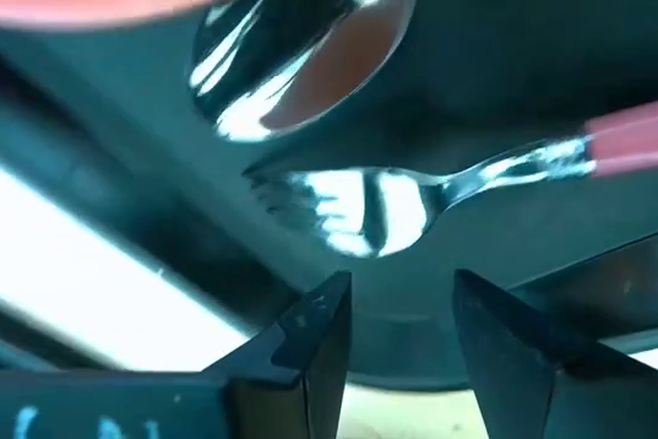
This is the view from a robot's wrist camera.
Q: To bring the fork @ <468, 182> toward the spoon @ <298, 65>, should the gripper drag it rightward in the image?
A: no
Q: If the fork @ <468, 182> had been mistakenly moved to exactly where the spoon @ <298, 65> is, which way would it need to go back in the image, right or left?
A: right
